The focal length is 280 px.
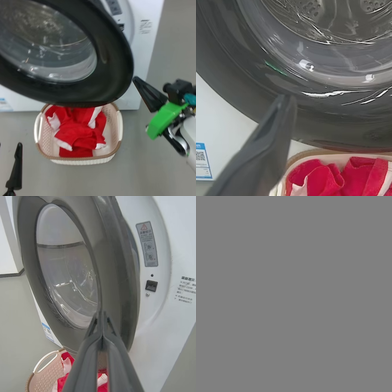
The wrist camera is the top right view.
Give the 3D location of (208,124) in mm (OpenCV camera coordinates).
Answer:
(-151, 48, 559)

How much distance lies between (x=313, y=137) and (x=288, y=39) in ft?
0.536

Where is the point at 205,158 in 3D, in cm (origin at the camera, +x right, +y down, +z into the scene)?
(-17.3, 12.0, 61.9)

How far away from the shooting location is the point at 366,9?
0.425 metres

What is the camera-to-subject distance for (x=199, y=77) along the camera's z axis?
49.7 centimetres

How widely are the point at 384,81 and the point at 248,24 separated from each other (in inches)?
8.98

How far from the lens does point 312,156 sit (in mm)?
563

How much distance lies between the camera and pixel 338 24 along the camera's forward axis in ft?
1.471

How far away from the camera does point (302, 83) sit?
1.486 feet

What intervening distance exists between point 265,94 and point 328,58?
0.117 meters

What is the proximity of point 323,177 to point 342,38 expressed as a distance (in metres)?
0.267

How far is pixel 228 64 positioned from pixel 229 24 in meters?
0.059

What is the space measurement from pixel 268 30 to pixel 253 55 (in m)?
0.047

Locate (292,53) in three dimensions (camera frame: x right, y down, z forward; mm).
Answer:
(-1, -71, 461)

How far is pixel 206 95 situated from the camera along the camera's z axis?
51.8 cm

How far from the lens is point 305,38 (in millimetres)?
463

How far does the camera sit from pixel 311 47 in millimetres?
467

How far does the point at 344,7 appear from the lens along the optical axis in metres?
0.429
